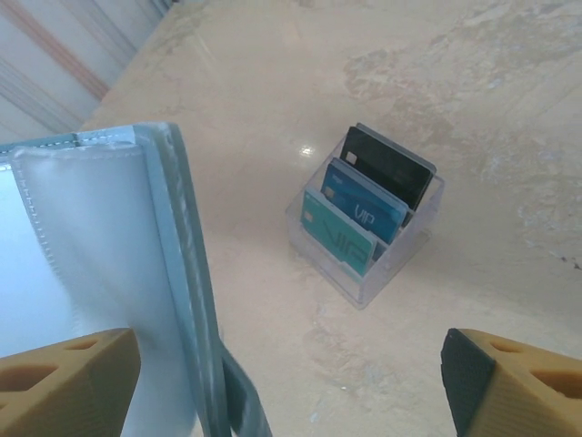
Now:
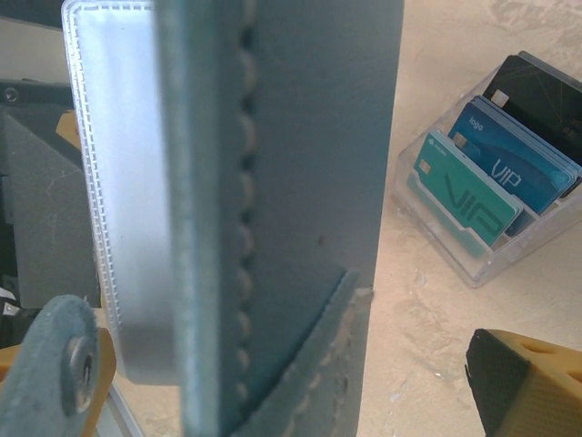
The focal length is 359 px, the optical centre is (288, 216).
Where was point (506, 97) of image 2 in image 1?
[355, 157]
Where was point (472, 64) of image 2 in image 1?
[337, 128]
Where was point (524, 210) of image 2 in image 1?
[378, 242]
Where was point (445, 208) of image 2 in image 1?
[329, 248]
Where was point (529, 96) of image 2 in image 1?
[369, 155]
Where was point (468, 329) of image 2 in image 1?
[361, 344]
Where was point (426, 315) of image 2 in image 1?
[328, 339]
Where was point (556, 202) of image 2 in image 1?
[400, 230]
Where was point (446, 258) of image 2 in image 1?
[337, 288]
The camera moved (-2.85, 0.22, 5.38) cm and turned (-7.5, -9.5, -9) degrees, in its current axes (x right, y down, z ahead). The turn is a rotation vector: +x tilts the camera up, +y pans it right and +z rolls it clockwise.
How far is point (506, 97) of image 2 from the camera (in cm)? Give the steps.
Same point in image 1: (355, 157)
Lens distortion: small
Without the rotation = (355, 157) rotated by (7.5, 9.5, 9) degrees = (435, 120)
Parallax in x = 435 − 506 = -71 px
Pixels from centre = 435 − 288 = 147 px
Depth = (focal length × move right − pixels from centre × move ahead) / parallax = (359 × (-2.85) − 147 × 5.38) / (-71) = (-1023.15 − 790.86) / (-71) = -1814.01 / (-71) = 25.5 cm
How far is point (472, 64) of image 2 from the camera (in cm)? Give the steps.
Same point in image 1: (337, 128)
Lens distortion: small
Without the rotation = (337, 128) rotated by (7.5, 9.5, 9) degrees = (421, 86)
Parallax in x = 421 − 472 = -51 px
Pixels from centre = 421 − 288 = 133 px
Depth = (focal length × move right − pixels from centre × move ahead) / parallax = (359 × (-2.85) − 133 × 5.38) / (-51) = (-1023.15 − 715.54) / (-51) = -1738.69 / (-51) = 34.1 cm
